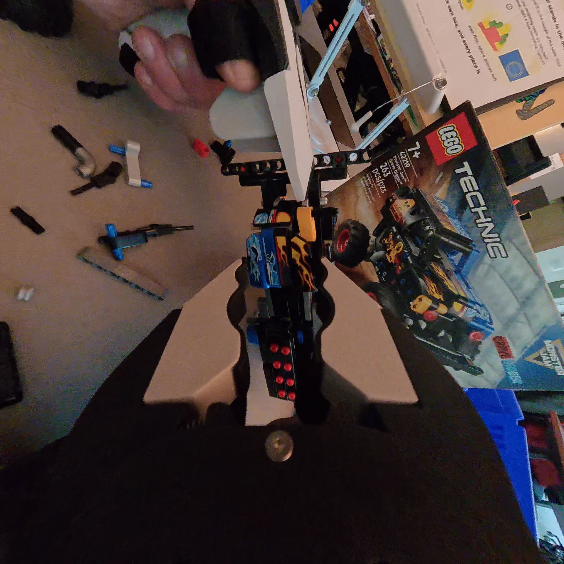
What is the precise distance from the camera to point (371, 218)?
0.266 meters

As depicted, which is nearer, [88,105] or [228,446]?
[228,446]

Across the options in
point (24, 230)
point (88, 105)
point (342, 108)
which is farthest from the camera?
point (342, 108)

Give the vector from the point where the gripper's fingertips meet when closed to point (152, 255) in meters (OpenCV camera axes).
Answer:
(-0.097, -0.005, 0.024)

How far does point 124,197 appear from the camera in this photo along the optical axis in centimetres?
17.5

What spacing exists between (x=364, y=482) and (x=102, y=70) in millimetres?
300

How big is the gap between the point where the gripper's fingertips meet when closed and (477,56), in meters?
0.324

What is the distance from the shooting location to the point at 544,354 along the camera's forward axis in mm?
207

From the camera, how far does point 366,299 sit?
0.321 ft

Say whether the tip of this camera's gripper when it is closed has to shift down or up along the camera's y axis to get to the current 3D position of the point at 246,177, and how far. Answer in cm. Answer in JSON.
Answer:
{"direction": "up", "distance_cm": 5.7}

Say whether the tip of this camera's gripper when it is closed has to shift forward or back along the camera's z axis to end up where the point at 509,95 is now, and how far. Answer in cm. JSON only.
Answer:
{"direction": "forward", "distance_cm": 9.9}

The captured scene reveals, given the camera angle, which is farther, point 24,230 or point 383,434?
point 24,230

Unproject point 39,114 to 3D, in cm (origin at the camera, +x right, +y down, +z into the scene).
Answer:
(-15.7, -10.8, 15.3)

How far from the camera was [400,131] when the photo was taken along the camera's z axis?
1.592m

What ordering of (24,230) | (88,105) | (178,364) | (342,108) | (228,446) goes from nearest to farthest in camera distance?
(228,446)
(178,364)
(24,230)
(88,105)
(342,108)

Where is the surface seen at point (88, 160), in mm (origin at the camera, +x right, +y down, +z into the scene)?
(-130, -82, 159)

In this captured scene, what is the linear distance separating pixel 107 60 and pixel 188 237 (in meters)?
0.160

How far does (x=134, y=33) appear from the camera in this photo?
0.456ft

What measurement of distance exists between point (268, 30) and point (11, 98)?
0.540 ft

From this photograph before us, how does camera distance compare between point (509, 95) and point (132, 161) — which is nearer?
point (132, 161)

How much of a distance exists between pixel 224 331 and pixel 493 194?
245mm

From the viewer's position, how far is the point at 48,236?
14.0 cm

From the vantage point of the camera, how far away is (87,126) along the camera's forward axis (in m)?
0.171

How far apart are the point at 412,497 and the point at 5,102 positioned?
0.262m

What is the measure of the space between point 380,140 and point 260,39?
2767mm

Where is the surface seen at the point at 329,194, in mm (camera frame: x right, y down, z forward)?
(58, -107, 291)

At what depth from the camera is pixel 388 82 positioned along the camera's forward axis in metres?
1.447
